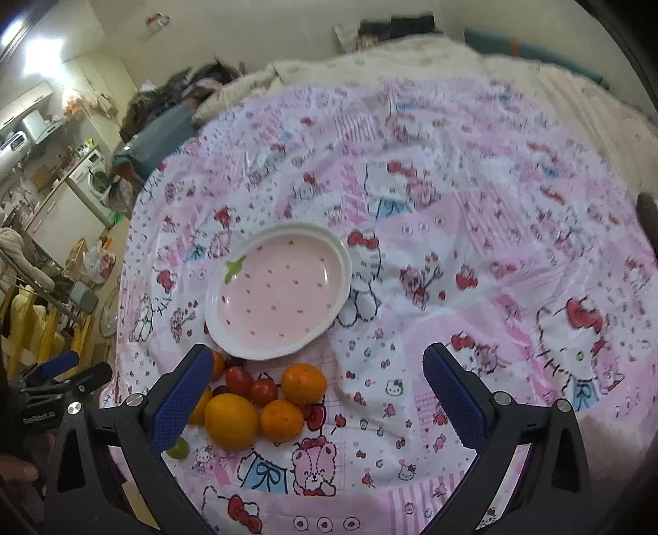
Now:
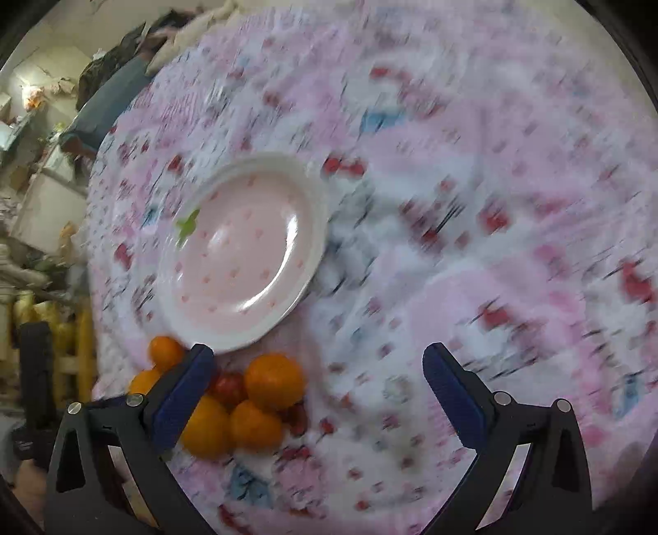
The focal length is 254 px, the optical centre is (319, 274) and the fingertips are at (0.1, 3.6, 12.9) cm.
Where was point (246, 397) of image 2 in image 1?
[276, 397]
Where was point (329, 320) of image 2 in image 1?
[346, 343]
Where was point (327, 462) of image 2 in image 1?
[339, 447]
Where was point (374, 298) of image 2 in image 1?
[379, 329]
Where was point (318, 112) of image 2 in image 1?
[347, 193]
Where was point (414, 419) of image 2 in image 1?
[405, 408]
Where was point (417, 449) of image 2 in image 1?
[408, 432]
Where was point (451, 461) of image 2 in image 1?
[436, 446]
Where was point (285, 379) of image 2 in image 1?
[314, 380]
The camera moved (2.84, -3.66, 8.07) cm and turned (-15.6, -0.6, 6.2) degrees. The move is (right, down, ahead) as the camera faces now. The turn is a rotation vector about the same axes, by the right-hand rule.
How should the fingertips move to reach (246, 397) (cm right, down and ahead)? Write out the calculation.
Match in image 1: (276, 397)
Lens distortion: noticeable, but triangulation still works here
With the camera's turn undone = (276, 397) rotated by (15.6, 0.6, -6.2) degrees = (291, 323)
Shift in y = 323 − 397 = -74 px
Pixels from centre = 323 − 274 = 49 px
Depth = (focal length × move down − pixels from centre × move ahead) ÷ shift = (254 × (-3.66) − 49 × 8.07) ÷ (-74) = (-929.64 − 395.43) ÷ (-74) = -1325.07 ÷ (-74) = 17.9 cm
Right of the camera ≈ -5.8 cm
Down from the camera ≈ 9.8 cm
From the fingertips = (right, down, depth) − fingertips = (-5.8, 9.8, 17.9) − (0.1, 3.6, 12.9) = (-5.9, 6.2, 5.0) cm
Would closing now pinch that exact spot? no
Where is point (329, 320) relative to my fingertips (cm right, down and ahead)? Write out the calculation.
Match in image 1: (346, 343)
Lens distortion: small
With the camera's turn undone = (346, 343) rotated by (15.6, 0.6, -6.2) degrees = (351, 269)
Shift in y = 269 − 320 = -51 px
Pixels from centre = 269 − 274 = -5 px
Depth = (focal length × move down − pixels from centre × move ahead) ÷ shift = (254 × (-3.66) − (-5) × 8.07) ÷ (-51) = (-929.64 − (-40.35)) ÷ (-51) = -889.29 ÷ (-51) = 17.4 cm
Right of the camera = (x − centre x) × depth ÷ focal length = (329 − 319) × 17.4 ÷ 254 = 0.7 cm
Down from the camera = (y − centre y) × depth ÷ focal length = (320 − 274) × 17.4 ÷ 254 = 3.2 cm
From the fingertips = (right, down, depth) − fingertips = (0.7, 3.2, 17.4) − (0.1, 3.6, 12.9) = (0.6, -0.4, 4.5) cm
Would closing now pinch that exact spot? no
